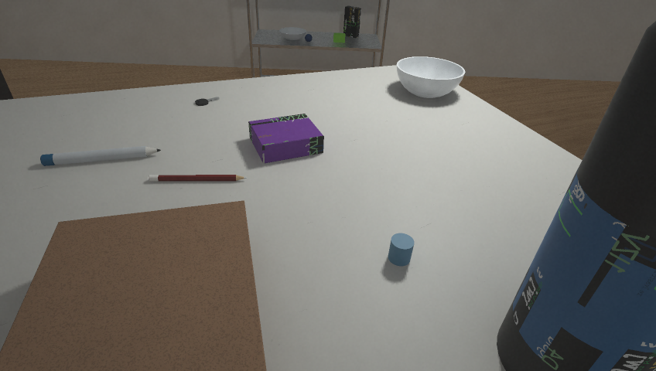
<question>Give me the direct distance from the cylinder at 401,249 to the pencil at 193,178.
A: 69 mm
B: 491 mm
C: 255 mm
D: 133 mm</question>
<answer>C</answer>
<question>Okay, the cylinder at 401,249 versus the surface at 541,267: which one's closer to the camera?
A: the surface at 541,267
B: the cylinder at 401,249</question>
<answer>A</answer>
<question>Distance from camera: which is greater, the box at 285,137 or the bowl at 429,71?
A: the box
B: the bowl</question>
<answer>B</answer>
